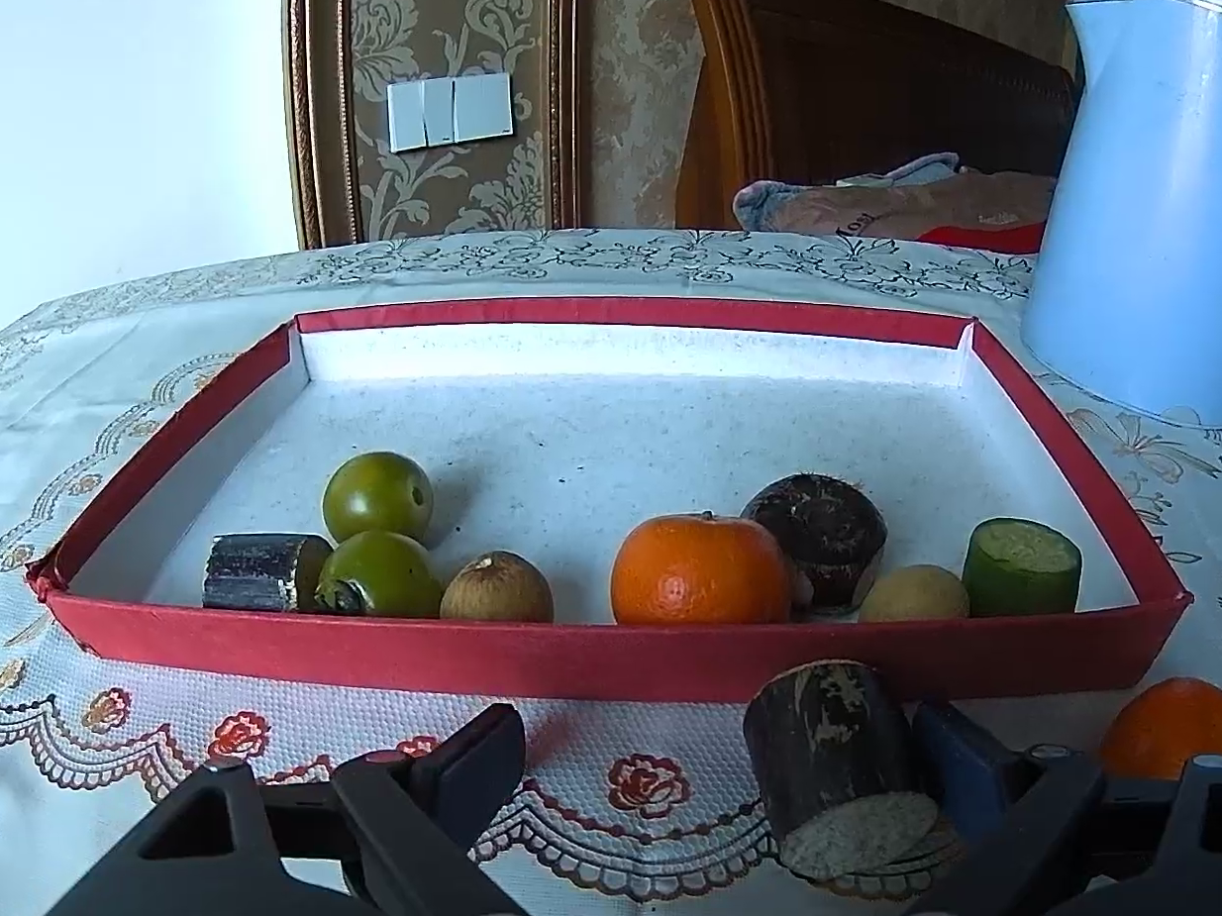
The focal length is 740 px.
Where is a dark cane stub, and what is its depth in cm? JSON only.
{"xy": [830, 756], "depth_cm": 13.1}
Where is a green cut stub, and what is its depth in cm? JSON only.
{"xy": [1023, 565], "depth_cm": 17.9}
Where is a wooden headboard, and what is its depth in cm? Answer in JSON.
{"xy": [827, 76], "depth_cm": 114.9}
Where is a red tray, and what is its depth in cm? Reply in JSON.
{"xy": [579, 653], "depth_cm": 15.6}
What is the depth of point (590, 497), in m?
0.243
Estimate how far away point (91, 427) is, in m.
0.281
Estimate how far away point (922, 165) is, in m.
1.370
